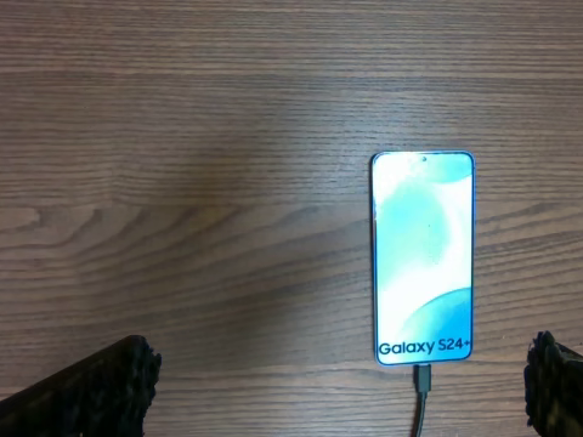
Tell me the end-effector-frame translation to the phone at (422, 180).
55 mm right, 28 mm down, 197 mm forward

